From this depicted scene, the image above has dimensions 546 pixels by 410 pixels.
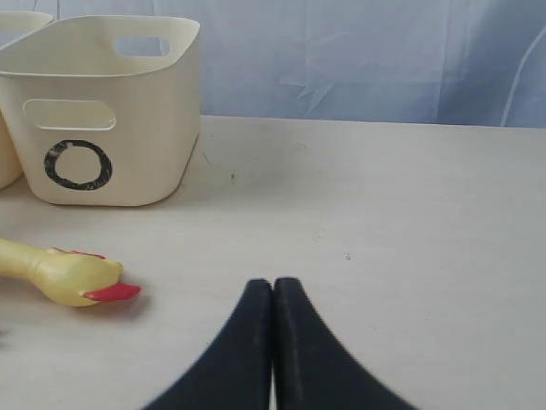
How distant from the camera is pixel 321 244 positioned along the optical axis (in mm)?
441

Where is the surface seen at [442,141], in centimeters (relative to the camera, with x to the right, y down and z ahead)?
(23.0, -8.6, 63.0)

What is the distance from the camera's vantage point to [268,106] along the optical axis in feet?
2.631

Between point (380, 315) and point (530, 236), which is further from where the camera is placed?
point (530, 236)

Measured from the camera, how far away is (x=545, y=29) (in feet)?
2.384

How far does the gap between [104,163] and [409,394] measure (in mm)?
333

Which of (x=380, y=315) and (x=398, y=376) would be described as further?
(x=380, y=315)

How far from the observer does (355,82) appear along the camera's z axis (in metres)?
0.775

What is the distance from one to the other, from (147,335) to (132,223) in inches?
5.78

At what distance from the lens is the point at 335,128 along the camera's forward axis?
659mm

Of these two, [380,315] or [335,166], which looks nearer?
[380,315]

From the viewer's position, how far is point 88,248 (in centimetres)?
43.3

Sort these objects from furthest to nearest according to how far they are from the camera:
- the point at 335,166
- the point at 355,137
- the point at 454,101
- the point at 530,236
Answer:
1. the point at 454,101
2. the point at 355,137
3. the point at 335,166
4. the point at 530,236

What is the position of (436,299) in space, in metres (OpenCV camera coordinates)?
(0.134, 0.077, 0.385)

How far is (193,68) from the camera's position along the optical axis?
1.703ft

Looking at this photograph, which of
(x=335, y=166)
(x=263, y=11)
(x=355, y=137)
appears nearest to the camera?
(x=335, y=166)

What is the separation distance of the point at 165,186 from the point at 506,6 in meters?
0.593

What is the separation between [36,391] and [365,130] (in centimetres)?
50.4

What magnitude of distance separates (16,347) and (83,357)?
0.051m

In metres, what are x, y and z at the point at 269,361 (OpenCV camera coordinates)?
(-0.001, 0.030, 0.090)

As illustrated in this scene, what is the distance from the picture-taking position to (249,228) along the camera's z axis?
0.461 m

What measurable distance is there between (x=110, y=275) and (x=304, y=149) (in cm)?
31.6

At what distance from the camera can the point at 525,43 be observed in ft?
2.432
